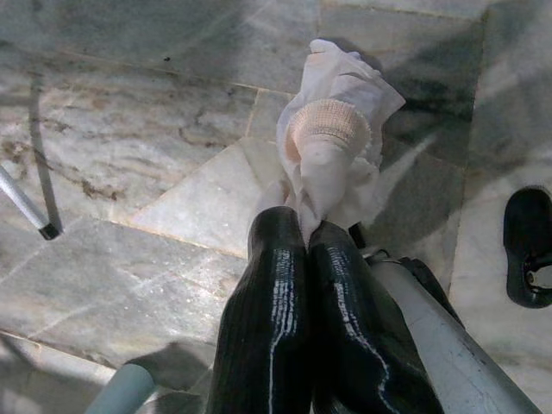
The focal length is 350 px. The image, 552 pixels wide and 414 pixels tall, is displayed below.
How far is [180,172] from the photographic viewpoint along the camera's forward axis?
2.122 ft

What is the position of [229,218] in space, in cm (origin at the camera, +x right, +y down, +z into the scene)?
(-8.9, 2.2, 63.9)

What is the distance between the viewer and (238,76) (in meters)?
0.618

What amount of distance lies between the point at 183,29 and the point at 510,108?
0.583 m

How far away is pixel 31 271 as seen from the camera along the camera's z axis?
723mm

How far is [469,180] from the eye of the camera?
0.585 m

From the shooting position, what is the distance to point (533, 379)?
1.970 feet

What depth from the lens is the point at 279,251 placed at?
0.229ft

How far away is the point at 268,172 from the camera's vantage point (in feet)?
2.036

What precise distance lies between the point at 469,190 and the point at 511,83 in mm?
186

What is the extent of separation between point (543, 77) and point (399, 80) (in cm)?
22.7

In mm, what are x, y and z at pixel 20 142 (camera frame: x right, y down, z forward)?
(-522, -129, 697)

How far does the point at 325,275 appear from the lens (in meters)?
0.066

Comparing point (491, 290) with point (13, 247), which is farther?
point (13, 247)

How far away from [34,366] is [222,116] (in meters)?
0.677

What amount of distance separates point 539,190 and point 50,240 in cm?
91.4

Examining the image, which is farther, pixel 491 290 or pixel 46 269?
pixel 46 269

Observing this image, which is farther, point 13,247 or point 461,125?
point 13,247

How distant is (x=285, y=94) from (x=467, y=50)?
310 mm

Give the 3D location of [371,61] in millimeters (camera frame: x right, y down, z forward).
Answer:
(159, -246, 586)

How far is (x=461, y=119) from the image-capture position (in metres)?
0.579
